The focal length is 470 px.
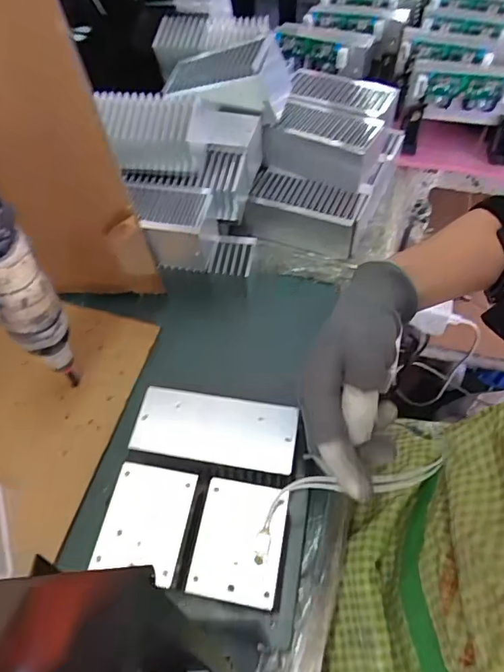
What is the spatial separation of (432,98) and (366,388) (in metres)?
0.43

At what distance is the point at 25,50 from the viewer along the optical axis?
283mm

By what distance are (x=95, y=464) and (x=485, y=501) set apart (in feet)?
1.00

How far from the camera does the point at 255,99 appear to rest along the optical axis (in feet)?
1.57

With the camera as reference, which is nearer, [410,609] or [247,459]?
[247,459]

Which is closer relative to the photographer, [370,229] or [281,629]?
[281,629]

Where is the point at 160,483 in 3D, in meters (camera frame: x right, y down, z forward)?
(-0.064, 0.103, 0.328)

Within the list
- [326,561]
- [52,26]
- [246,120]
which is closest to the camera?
[52,26]

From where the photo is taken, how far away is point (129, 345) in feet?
1.50

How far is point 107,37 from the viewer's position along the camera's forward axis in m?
0.64

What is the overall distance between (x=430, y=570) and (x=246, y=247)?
0.33m

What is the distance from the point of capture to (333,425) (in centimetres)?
28.9

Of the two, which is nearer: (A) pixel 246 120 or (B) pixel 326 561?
(B) pixel 326 561

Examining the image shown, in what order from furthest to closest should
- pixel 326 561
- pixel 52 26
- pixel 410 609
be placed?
pixel 410 609 > pixel 326 561 > pixel 52 26

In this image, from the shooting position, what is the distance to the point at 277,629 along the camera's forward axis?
12.76 inches

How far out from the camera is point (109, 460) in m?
0.40

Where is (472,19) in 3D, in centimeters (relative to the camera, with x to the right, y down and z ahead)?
(28.5, -41.0, 60.9)

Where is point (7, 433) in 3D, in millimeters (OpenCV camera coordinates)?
(-213, 85, 411)

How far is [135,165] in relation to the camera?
0.44 meters

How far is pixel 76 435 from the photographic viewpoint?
1.334 ft

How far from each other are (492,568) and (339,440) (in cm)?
11.7

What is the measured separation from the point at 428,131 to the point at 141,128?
13.82 inches

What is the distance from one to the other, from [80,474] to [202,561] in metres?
0.15
